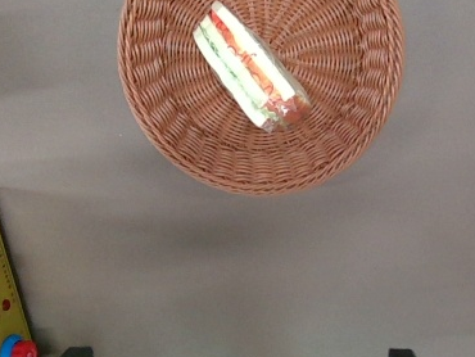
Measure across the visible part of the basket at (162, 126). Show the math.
Actual size ≈ 29.0 cm
Edges: (119, 65), (403, 27)
Size in pixels = √((403 - 119)² + (65 - 27)²) = 287 px
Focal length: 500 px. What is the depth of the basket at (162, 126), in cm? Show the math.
Distance = focal length × actual size / size in pixels = 500 × 29.0 / 287 = 50.5 cm
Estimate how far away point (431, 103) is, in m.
0.58
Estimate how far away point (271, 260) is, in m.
0.65
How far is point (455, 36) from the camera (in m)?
0.56
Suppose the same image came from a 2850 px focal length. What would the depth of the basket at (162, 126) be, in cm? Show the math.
Distance = focal length × actual size / size in pixels = 2850 × 29.0 / 287 = 288.0 cm
